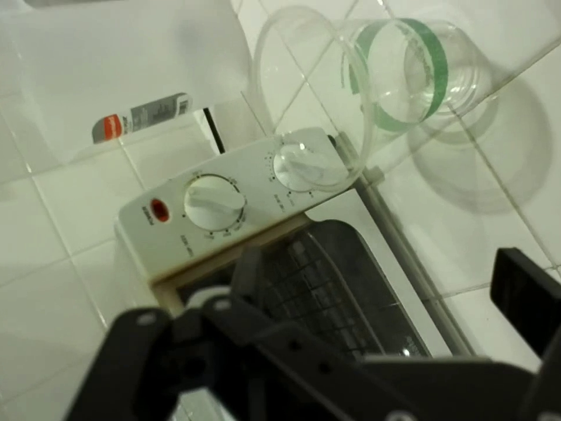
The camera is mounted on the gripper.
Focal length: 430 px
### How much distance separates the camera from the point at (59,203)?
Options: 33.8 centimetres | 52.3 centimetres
52.3 centimetres

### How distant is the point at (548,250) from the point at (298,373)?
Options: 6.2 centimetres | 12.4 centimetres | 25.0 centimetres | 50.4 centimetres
25.0 centimetres

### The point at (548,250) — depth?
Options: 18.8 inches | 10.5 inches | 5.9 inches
10.5 inches

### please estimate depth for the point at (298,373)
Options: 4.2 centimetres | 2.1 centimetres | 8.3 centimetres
8.3 centimetres

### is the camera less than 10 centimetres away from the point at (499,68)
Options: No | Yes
No

